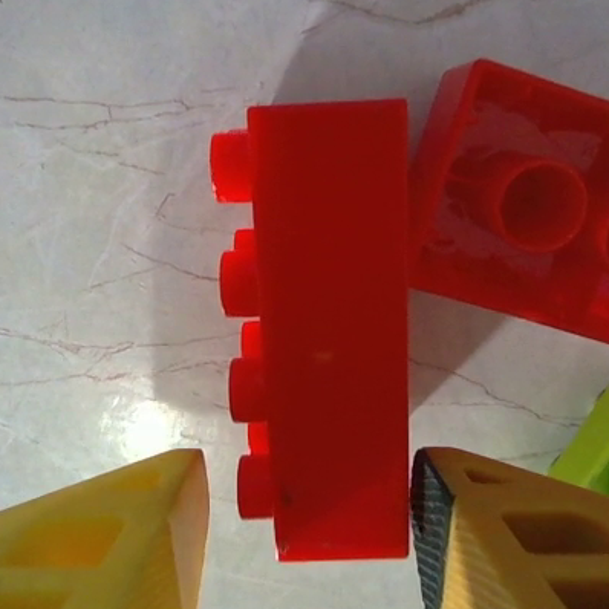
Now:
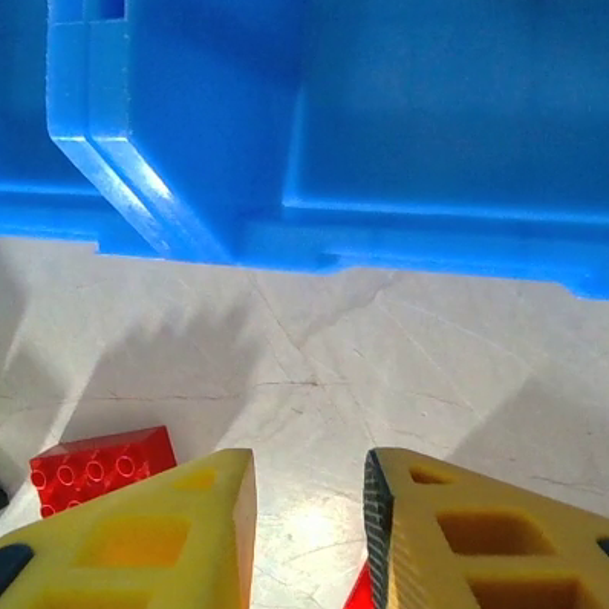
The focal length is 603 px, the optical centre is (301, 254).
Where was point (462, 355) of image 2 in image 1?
out of view
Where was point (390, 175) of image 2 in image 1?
out of view
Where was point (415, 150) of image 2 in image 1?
out of view
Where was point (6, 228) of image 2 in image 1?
out of view
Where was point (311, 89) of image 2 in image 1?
out of view
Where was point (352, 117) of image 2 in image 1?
out of view
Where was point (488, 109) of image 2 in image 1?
out of view
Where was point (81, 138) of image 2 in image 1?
out of view
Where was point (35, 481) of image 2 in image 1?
out of view
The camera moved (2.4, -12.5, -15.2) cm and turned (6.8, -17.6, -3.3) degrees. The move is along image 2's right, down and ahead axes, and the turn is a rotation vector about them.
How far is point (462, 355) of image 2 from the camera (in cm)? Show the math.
Same point in image 1: out of view, so can't triangulate
Depth ≈ 22.5 cm
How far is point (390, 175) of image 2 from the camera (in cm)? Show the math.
Same point in image 1: out of view, so can't triangulate
Depth ≈ 22.2 cm
